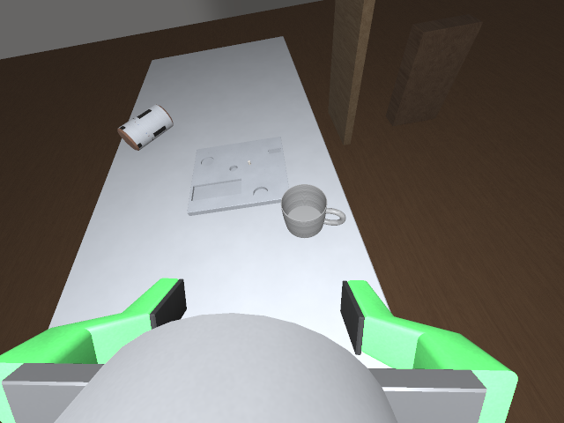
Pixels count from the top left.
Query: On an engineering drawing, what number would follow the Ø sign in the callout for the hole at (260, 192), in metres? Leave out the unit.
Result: 0.031
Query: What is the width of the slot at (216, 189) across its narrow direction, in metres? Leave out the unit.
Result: 0.042
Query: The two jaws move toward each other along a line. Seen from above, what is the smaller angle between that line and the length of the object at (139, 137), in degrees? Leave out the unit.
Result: 55
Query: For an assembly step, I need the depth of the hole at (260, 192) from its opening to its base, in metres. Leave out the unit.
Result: 0.007
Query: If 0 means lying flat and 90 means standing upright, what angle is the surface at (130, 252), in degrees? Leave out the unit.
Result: 0
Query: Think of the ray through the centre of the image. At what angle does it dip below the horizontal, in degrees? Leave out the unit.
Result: 55
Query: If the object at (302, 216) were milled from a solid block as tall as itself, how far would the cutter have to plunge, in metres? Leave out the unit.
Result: 0.060
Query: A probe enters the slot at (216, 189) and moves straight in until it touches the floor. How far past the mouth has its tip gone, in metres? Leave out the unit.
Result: 0.006
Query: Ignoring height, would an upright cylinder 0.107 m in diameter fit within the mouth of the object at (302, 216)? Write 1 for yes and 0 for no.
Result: 0
